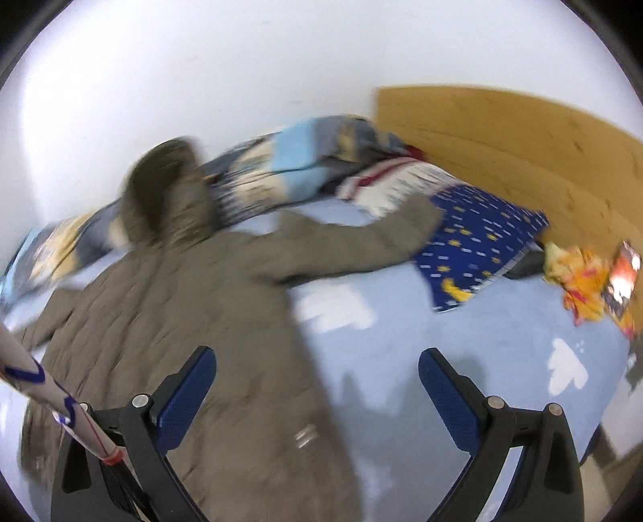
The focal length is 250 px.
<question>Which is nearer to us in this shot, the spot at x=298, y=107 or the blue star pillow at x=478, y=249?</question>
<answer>the blue star pillow at x=478, y=249</answer>
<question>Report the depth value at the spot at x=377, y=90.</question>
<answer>95.6 centimetres</answer>
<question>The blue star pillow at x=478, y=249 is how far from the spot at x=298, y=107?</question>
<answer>98.2 centimetres</answer>
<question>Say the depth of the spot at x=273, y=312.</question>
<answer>33.1 centimetres</answer>
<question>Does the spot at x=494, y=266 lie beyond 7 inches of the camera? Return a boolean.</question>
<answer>true</answer>
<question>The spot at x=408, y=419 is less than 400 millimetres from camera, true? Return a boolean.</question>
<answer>true</answer>
